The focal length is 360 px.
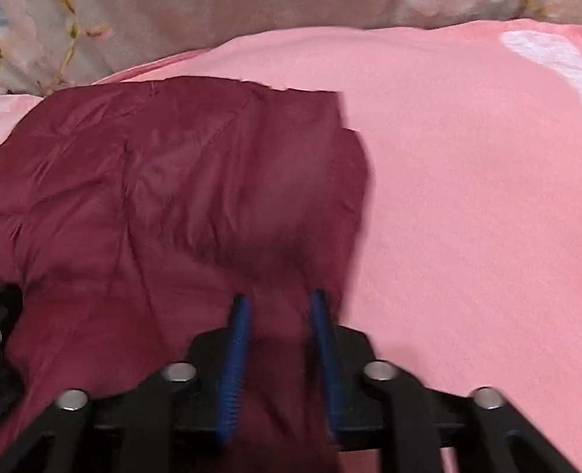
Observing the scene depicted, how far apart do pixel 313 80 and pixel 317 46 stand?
0.228 feet

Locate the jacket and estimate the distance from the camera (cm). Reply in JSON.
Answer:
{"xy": [163, 191], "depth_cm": 12.5}

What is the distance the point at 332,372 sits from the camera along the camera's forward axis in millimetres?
78

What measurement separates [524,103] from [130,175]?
0.28 meters

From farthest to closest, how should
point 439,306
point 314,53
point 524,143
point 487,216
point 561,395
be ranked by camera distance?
point 314,53 → point 524,143 → point 487,216 → point 439,306 → point 561,395

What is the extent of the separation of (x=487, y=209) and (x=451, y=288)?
0.184 feet

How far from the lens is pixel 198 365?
8.3cm

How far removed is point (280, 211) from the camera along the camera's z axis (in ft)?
0.38

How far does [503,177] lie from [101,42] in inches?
18.33

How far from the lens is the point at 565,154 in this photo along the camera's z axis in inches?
7.53

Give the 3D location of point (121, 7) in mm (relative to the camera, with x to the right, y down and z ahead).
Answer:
(-199, -265, 329)

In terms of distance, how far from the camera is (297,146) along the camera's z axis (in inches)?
4.86

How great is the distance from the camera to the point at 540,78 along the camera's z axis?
26.0 centimetres

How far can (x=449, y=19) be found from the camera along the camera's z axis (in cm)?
35.5

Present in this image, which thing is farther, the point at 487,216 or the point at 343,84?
the point at 343,84

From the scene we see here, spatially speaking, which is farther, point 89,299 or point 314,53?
point 314,53

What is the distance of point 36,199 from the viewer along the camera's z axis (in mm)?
133

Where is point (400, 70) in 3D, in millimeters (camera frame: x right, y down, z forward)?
(96, -142, 280)

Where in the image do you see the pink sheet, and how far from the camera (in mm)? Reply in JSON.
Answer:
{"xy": [544, 239], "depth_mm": 158}
